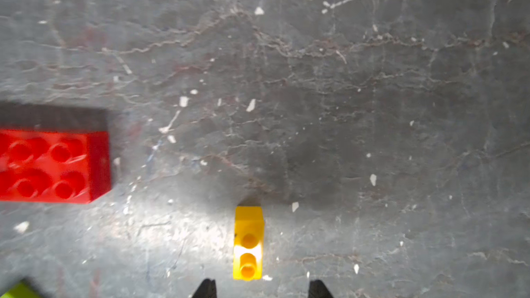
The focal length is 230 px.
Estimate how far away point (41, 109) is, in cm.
11.7
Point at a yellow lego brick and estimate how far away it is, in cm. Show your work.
Pixel: (248, 238)
Edge pixels: (234, 242), (263, 244)
Apparent size = √((263 - 234)² + (244 - 242)²) = 29 px
Actual size ≈ 1.5 cm
Depth = focal length × actual size / apparent size = 230 × 1.5 / 29 = 11.9 cm
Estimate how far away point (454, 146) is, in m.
0.14
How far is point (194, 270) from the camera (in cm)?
13.9
